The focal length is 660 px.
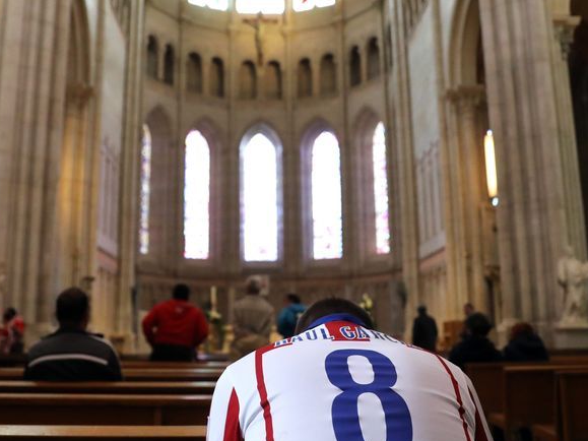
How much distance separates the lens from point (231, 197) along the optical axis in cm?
2975

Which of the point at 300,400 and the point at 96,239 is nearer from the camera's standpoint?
the point at 300,400

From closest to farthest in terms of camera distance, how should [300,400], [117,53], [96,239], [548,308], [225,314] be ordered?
[300,400], [548,308], [96,239], [117,53], [225,314]

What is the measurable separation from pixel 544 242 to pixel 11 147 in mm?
11345

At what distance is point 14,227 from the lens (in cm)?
1326

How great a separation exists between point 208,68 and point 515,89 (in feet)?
59.6

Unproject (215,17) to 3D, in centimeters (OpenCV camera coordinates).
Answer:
(-363, -936, 3063)

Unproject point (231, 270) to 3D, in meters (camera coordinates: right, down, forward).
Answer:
(-2.78, 2.21, 29.05)

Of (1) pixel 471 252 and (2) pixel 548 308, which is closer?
(2) pixel 548 308

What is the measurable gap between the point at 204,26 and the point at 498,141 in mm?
18774

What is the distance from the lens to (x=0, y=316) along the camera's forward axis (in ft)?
41.4

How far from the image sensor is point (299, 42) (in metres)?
31.1

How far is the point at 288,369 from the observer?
5.77 ft

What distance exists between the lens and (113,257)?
22581 mm

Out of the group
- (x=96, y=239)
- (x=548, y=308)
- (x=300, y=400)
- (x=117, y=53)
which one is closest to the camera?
(x=300, y=400)

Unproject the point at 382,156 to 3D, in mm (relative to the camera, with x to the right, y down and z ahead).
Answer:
(3810, -2753, 29214)

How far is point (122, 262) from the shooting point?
915 inches

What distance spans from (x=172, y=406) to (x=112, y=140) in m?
20.2

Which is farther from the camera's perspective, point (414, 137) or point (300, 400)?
point (414, 137)

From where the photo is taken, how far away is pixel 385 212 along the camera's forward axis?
28.6 meters

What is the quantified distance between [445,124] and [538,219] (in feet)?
24.4

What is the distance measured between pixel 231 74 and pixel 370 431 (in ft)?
98.6

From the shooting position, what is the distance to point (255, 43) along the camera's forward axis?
101ft
